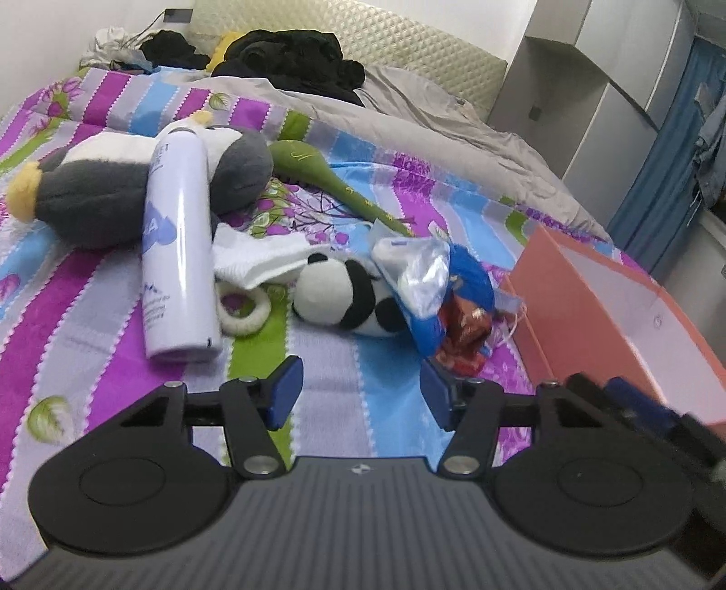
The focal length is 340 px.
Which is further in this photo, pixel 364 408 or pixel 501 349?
pixel 501 349

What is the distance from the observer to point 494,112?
1.86 metres

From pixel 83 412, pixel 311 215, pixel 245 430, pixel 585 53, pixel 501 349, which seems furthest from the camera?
pixel 585 53

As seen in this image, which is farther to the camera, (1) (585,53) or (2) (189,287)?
(1) (585,53)

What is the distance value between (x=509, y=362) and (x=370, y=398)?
0.18 metres

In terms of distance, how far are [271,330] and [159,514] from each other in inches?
9.94

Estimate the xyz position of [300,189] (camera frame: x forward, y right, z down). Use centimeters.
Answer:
(49.3, -9.2, -14.5)

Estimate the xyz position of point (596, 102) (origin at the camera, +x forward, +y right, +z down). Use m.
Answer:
(1.420, 1.386, -1.075)

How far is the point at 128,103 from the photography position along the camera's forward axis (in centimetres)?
47.3

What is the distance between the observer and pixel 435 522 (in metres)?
0.04

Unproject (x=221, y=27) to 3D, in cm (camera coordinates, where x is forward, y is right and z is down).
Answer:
(131.1, -75.1, -138.1)

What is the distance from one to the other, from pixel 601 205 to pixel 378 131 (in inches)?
82.85

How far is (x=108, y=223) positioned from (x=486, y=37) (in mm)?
2224

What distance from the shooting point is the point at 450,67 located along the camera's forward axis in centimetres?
162.6

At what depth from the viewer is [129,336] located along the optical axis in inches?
8.83

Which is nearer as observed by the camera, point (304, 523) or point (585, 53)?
point (304, 523)

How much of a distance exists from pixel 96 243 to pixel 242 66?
0.79 metres

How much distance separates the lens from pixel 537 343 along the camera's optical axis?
0.35 metres

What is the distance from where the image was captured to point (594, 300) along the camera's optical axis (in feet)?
0.89

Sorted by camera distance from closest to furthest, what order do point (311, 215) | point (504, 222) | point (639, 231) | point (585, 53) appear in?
point (311, 215)
point (504, 222)
point (585, 53)
point (639, 231)

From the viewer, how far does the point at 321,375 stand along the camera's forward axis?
0.26m

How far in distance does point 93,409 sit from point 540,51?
250.8cm

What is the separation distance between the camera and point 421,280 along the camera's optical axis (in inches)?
9.91
